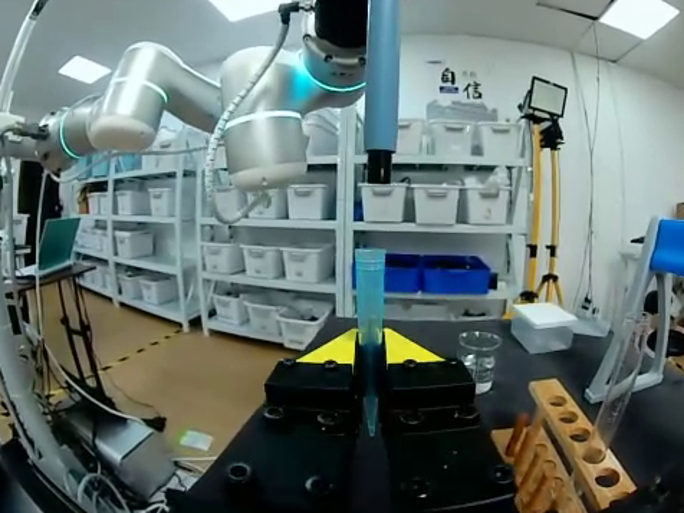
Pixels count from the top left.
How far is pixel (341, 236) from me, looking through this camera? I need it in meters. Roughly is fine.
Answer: 1.9m
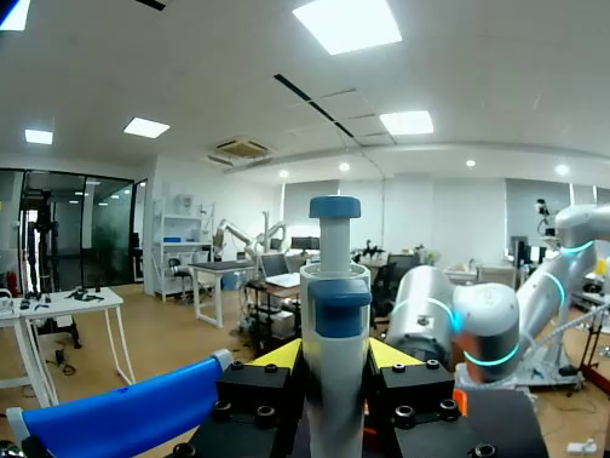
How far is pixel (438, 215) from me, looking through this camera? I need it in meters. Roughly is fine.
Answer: 4.6m
